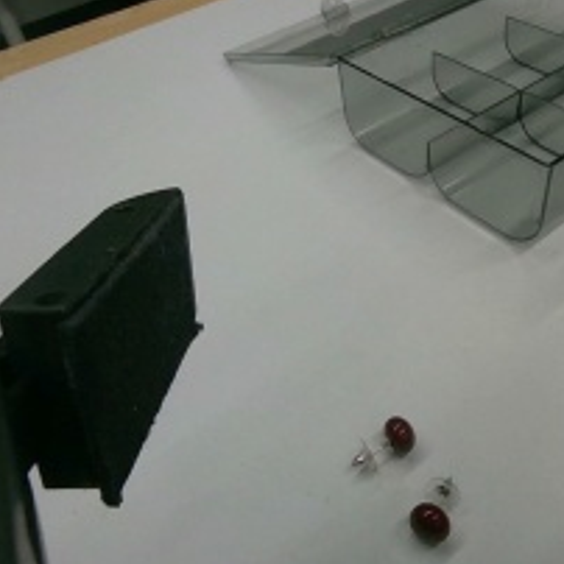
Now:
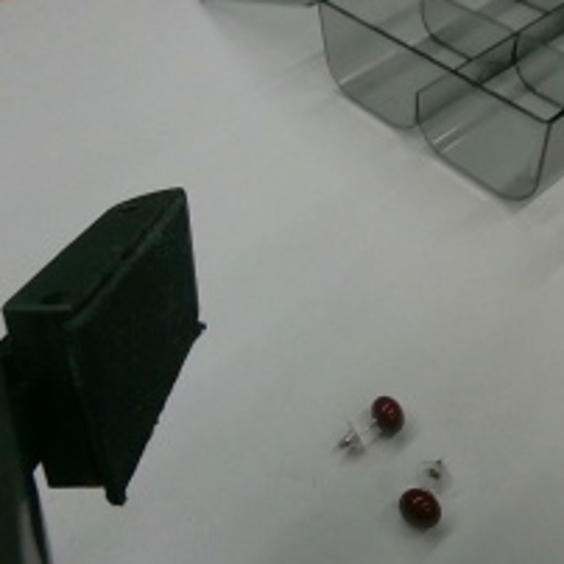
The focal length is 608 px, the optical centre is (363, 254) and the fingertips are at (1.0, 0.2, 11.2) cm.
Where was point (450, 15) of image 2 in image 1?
[460, 76]
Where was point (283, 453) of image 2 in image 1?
[297, 471]
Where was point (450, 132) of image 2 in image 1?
[460, 179]
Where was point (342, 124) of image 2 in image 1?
[357, 173]
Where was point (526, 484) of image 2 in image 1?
[533, 502]
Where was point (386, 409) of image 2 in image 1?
[397, 429]
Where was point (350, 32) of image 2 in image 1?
[368, 88]
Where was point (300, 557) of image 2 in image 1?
out of view
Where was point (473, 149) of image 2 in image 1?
[481, 194]
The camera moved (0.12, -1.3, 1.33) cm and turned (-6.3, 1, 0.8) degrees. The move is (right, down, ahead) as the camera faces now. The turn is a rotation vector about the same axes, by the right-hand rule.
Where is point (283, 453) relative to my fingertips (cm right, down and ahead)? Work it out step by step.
Match in image 1: (297, 471)
Lens distortion: small
Corrected for the turn = (297, 471) rotated by (6.3, -1, -0.8) degrees = (291, 399)
Parallax in y = 399 - 453 = -54 px
Pixels from centre = 399 - 254 = 145 px
Depth = (focal length * move down - pixels from centre * move ahead) / parallax = (608 * (-1.3) - 145 * 1.33) / (-54) = (-790.4 - 192.85) / (-54) = -983.25 / (-54) = 18.2 cm
Right of the camera = (x - centre x) * depth / focal length = (283 - 363) * 18.2 / 608 = -2.4 cm
Down from the camera = (y - centre y) * depth / focal length = (453 - 254) * 18.2 / 608 = 6.0 cm
Offset = (right, down, depth) - fingertips = (-2.4, 6.0, 18.2) - (1.0, 0.2, 11.2) = (-3.4, 5.8, 7.0) cm
Is that point where the fingertips would close? no
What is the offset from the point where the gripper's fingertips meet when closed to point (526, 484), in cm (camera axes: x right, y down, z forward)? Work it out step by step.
Match in image 1: (533, 502)
Lens distortion: small
Corrected for the turn = (533, 502) rotated by (6.3, -1, -0.8) degrees = (518, 424)
Parallax in y = 424 - 484 = -60 px
Pixels from centre = 424 - 254 = 170 px
Depth = (focal length * move down - pixels from centre * move ahead) / parallax = (608 * (-1.3) - 170 * 1.33) / (-60) = (-790.4 - 226.1) / (-60) = -1016.5 / (-60) = 16.9 cm
Right of the camera = (x - centre x) * depth / focal length = (526 - 363) * 16.9 / 608 = 4.5 cm
Down from the camera = (y - centre y) * depth / focal length = (484 - 254) * 16.9 / 608 = 6.4 cm
Offset = (right, down, depth) - fingertips = (4.5, 6.4, 16.9) - (1.0, 0.2, 11.2) = (3.5, 6.2, 5.7) cm
Is that point where the fingertips would close? no
